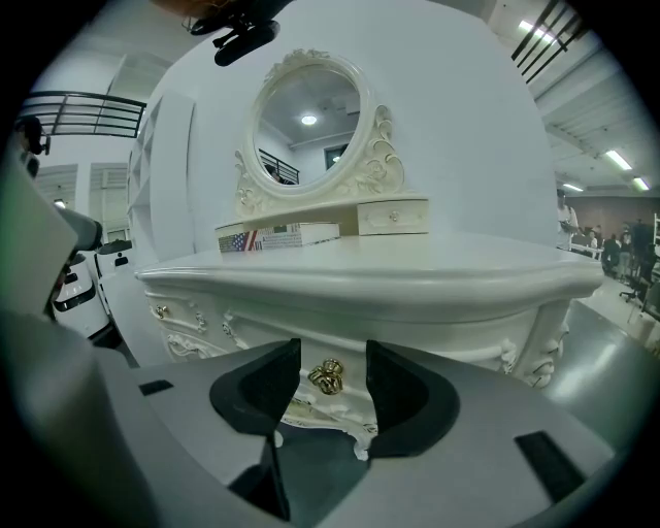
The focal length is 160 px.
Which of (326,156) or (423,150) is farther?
(326,156)

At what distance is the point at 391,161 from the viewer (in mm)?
396

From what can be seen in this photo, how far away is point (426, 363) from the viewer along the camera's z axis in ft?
0.20

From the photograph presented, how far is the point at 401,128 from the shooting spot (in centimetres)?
37.1

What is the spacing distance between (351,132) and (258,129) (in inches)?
16.48

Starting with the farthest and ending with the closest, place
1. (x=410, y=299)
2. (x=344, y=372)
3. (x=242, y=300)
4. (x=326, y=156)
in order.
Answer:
(x=326, y=156), (x=242, y=300), (x=344, y=372), (x=410, y=299)

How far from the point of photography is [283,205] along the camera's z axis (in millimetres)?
529

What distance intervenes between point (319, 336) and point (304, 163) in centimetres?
60.4

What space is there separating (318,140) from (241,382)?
0.67m

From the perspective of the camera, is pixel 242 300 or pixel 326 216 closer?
pixel 242 300

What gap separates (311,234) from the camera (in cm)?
24.6

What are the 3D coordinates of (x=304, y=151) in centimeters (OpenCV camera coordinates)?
(-10.8, -43.3, 50.8)

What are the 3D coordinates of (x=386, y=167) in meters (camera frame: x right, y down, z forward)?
(0.157, -0.290, 0.405)

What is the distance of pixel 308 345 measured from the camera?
0.11m

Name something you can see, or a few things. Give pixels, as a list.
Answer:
- gold knob (326,377)
- oval mirror (309,124)

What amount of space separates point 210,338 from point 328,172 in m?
0.53

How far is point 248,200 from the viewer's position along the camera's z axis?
55.8 centimetres

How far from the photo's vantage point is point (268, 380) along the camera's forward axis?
0.207ft
